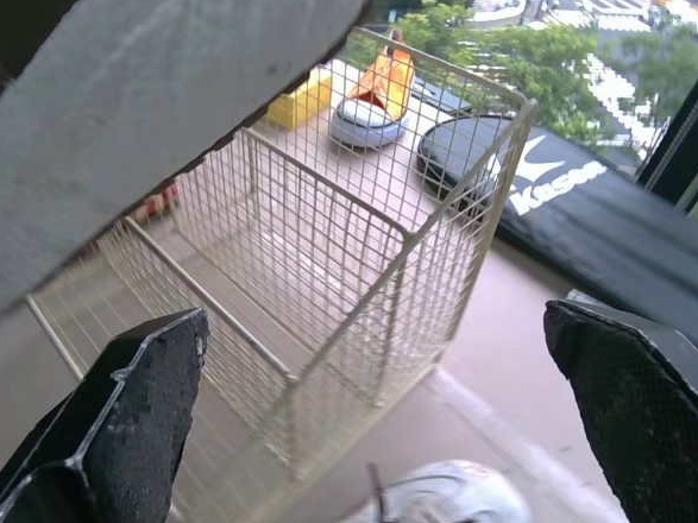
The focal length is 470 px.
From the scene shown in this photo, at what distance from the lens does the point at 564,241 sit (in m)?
0.423

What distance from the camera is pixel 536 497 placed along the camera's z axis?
0.293 meters

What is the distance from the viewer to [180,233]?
1.451ft

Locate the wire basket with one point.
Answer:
(352,256)

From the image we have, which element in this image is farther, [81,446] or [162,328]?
[162,328]

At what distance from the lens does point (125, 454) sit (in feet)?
0.213

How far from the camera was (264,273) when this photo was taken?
41.7 cm

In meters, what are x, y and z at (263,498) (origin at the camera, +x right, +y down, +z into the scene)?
(-0.053, 0.148, 0.284)

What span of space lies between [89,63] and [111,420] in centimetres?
5.1

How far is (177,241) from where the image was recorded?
0.435 metres

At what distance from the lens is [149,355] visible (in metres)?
0.075

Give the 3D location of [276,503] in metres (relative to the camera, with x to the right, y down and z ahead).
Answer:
(-0.045, 0.150, 0.282)

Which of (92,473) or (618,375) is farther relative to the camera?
(618,375)

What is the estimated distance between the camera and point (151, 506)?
7.1cm

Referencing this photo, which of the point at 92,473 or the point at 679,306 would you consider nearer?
the point at 92,473

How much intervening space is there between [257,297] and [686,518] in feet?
1.170

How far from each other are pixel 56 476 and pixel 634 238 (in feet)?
1.599

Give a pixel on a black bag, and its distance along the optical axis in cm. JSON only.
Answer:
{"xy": [578, 209], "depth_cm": 45.3}
